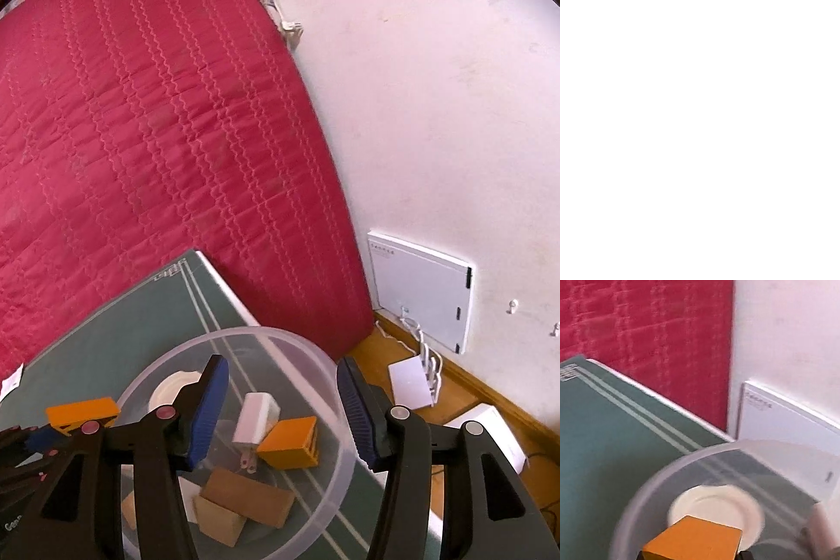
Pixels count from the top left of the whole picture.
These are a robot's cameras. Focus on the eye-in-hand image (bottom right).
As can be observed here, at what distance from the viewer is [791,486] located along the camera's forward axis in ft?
0.850

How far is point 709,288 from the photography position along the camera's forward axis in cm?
77.1

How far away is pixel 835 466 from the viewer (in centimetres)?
24.1

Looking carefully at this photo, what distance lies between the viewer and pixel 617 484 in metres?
0.257

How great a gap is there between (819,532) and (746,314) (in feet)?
2.619

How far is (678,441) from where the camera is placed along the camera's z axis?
0.313 metres

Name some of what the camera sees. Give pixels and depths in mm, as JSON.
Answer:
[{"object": "white lid", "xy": [720, 508], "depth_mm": 210}, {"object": "white charger plug", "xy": [827, 534], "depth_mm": 180}]

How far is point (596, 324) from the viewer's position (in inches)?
23.29

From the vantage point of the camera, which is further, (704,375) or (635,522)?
(704,375)

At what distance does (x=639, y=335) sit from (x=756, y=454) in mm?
516

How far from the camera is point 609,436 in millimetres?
321

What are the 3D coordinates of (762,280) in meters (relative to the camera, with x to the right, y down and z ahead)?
(0.178, -0.418, 0.781)

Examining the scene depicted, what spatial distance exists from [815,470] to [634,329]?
0.549 metres

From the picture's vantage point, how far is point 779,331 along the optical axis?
809 millimetres

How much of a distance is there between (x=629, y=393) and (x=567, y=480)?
17.7cm

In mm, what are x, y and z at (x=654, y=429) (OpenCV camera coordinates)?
(-52, 10, 333)

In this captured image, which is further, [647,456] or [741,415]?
[741,415]

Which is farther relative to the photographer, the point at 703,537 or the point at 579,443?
the point at 579,443
